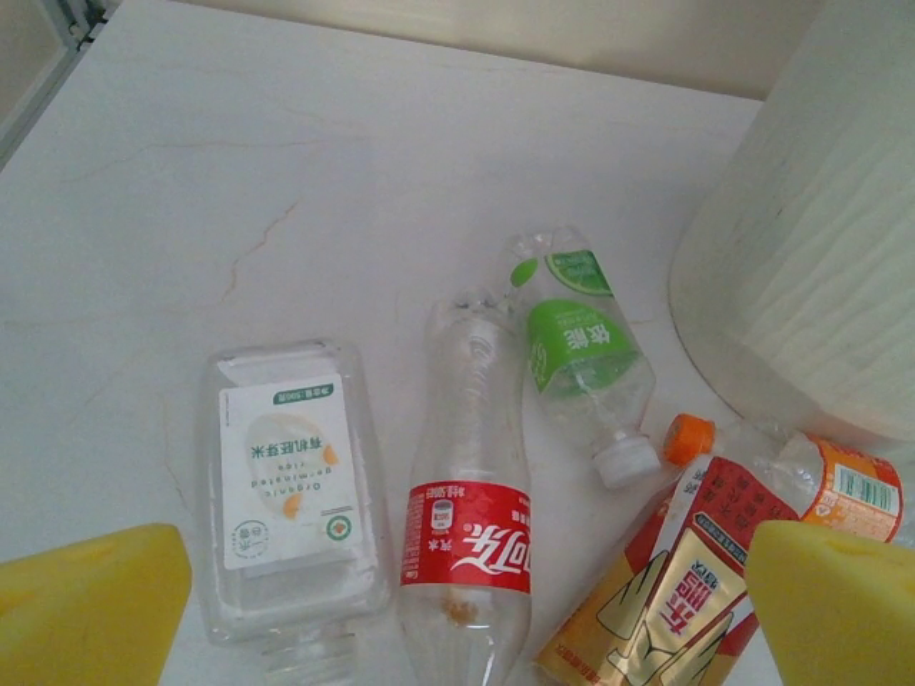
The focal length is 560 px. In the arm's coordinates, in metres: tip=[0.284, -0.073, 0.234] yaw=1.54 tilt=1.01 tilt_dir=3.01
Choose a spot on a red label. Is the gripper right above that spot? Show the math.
Red label: at (468, 528)
Where the gripper would land: (405, 637)
Offset right in the picture ≈ 0.025 m
Offset up in the picture ≈ 0.042 m
Picture right, in the arm's axes = (cos(yaw), sin(yaw)) = (cos(1.54), sin(1.54)) = (0.031, 1.000)
Picture up, in the arm's axes = (-sin(yaw), cos(yaw)) = (-1.000, 0.031)
Move = offset right × picture right + offset up × picture up = 0.025 × (0.031, 1.000) + 0.042 × (-1.000, 0.031) = (-0.041, 0.026) m
New position = tip + move = (0.284, -0.073) + (-0.041, 0.026) = (0.243, -0.047) m
Distance to move = √((-0.041)² + 0.026²) = 0.049 m
Lined up (within 0.02 m)? 0.049 ≥ 0.02, so no
